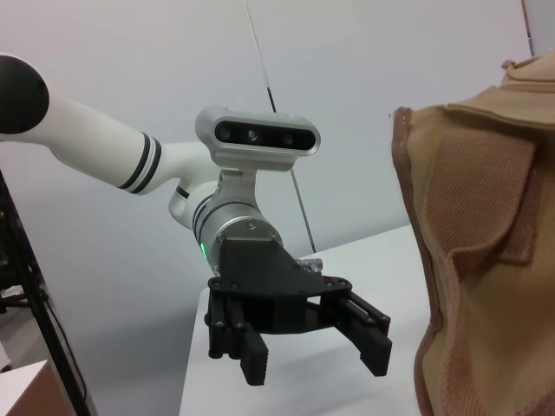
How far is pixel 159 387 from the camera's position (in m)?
0.909

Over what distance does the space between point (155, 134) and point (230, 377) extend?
0.427 meters

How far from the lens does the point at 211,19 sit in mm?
797

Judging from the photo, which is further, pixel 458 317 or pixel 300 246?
pixel 300 246

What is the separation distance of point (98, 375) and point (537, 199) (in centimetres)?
84.1

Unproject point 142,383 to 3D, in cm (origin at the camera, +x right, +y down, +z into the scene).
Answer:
(-24.1, 29.9, 90.6)

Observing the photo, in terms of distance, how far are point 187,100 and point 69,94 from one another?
17.6 centimetres

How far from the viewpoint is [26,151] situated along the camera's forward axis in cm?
82.1

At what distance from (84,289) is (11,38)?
0.400 metres

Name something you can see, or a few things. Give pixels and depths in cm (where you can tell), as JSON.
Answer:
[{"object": "dark stand", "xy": [45, 321]}, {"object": "bag", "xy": [486, 217], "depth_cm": 23.8}]

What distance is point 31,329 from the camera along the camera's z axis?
2.156 meters

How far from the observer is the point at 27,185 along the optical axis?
0.830 meters

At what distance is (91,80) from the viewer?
80.1cm

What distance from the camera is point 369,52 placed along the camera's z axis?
32.24 inches

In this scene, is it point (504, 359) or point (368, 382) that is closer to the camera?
point (504, 359)

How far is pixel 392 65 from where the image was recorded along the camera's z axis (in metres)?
0.825

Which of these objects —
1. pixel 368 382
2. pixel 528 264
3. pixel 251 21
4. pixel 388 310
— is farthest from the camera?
pixel 251 21

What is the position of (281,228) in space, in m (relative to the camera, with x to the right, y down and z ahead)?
(-0.004, 0.032, 0.864)
